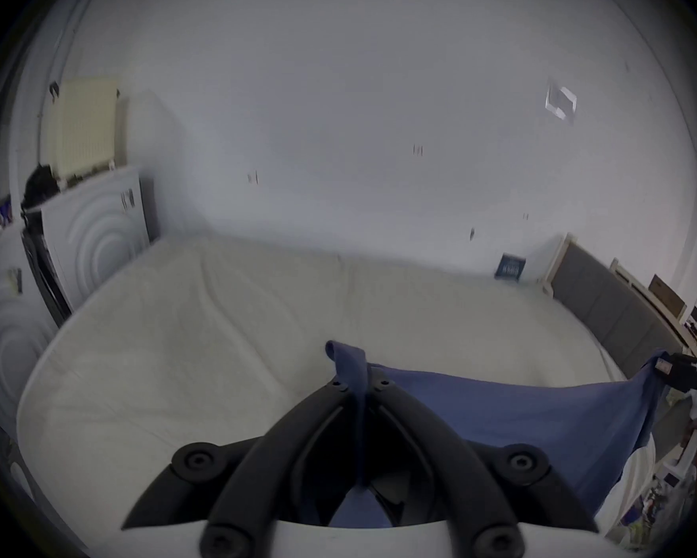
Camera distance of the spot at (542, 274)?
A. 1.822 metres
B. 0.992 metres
B

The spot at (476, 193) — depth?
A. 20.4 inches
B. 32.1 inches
B

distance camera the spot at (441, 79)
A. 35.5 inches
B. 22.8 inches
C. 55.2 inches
B

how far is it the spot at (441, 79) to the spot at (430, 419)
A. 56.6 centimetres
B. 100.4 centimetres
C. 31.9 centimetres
B

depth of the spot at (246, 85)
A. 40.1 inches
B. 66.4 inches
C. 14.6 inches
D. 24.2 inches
D

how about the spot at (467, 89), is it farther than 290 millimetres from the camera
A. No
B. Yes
B

